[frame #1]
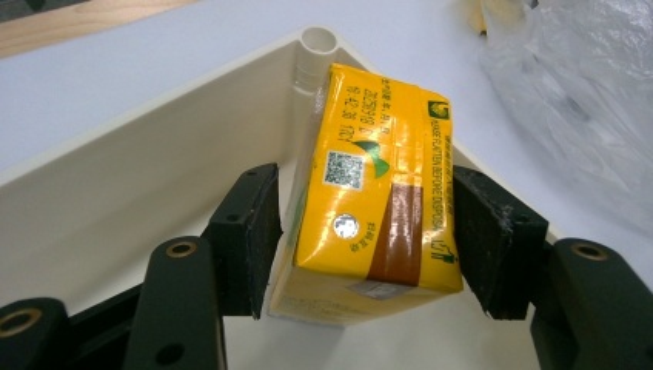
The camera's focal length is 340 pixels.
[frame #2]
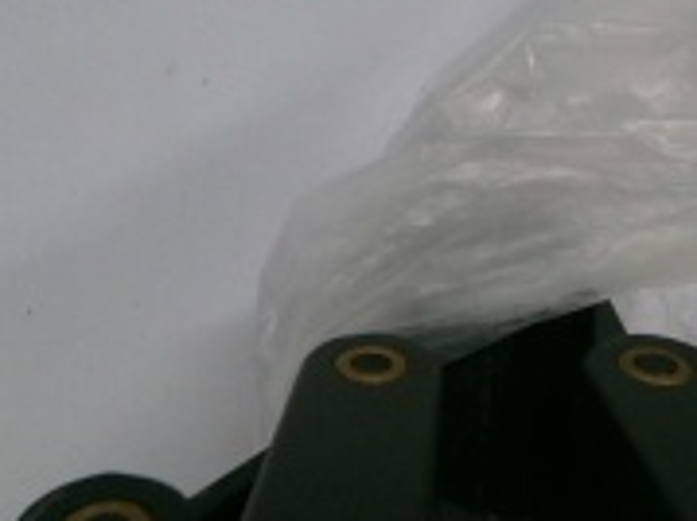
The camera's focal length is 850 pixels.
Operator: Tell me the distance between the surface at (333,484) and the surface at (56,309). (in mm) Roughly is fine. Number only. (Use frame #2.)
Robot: 56
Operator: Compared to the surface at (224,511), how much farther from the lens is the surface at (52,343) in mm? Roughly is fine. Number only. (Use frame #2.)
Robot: 37
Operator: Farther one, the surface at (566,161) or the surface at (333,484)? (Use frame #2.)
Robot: surface at (566,161)
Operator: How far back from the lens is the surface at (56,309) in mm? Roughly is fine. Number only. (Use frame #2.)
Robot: 105
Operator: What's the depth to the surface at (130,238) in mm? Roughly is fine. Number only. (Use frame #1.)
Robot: 152
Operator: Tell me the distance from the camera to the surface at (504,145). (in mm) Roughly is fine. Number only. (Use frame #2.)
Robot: 106
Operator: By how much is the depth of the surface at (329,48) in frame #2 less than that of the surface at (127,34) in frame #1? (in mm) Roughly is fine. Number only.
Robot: 109
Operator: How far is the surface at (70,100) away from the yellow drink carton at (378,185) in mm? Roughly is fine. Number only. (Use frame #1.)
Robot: 217
